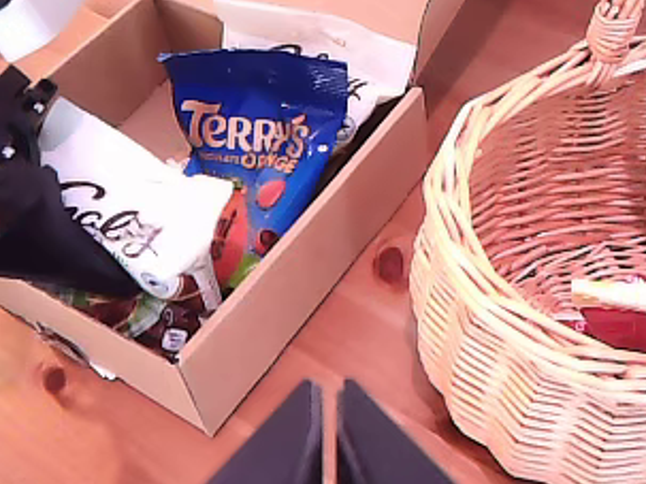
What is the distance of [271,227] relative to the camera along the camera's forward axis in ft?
1.554

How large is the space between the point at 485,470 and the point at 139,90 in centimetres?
32.8

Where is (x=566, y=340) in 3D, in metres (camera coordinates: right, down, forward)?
(0.085, 0.034, 0.339)

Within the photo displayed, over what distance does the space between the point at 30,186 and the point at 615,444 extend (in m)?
0.258

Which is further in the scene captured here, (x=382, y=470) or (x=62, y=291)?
(x=62, y=291)

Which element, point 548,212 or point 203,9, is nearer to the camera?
point 548,212

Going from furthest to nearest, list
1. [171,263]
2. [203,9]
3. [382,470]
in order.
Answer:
[203,9]
[171,263]
[382,470]

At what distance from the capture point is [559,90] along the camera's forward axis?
42.2 centimetres

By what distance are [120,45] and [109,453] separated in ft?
0.831

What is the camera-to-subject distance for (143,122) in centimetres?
61.1

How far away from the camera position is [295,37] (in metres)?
0.529

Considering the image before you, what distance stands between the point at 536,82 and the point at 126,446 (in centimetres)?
25.9

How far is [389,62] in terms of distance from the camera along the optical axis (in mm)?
501

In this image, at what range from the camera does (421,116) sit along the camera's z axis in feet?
1.692

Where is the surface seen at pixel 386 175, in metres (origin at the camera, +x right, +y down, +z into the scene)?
(0.034, -0.035, 0.510)

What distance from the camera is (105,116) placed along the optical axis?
601mm

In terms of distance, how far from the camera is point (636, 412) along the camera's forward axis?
1.093 feet
